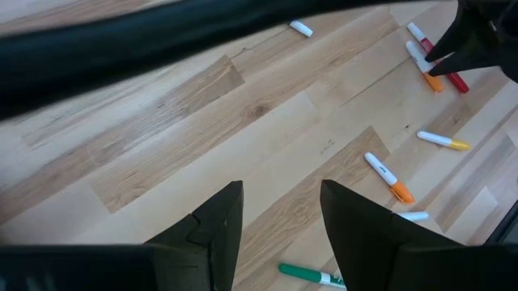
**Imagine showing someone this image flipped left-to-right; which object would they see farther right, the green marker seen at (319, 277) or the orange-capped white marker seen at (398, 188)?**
The green marker

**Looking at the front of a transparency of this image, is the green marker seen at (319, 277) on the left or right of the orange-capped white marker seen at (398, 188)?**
Left

